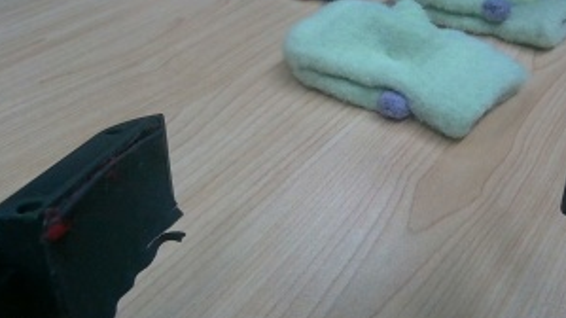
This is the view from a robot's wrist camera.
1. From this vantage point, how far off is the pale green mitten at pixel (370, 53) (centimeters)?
20.5
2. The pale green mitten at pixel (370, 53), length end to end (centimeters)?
10.8
